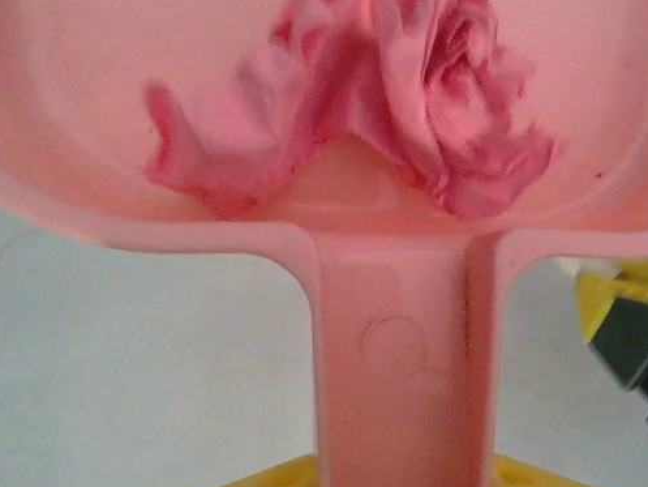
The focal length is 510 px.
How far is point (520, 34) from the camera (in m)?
0.110
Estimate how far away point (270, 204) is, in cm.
10.1
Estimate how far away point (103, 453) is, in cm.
32.0
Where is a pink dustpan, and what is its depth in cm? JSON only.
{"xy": [406, 342], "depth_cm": 7.3}
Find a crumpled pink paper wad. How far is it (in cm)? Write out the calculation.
Position in the image: (406, 94)
Opposite edges: (146, 98), (520, 98)
Size in the image = 520 - 146 = 374 px
Real size ≈ 7.4 cm
Depth = focal length × real size / size in the image = 510 × 7.4 / 374 = 10.1 cm
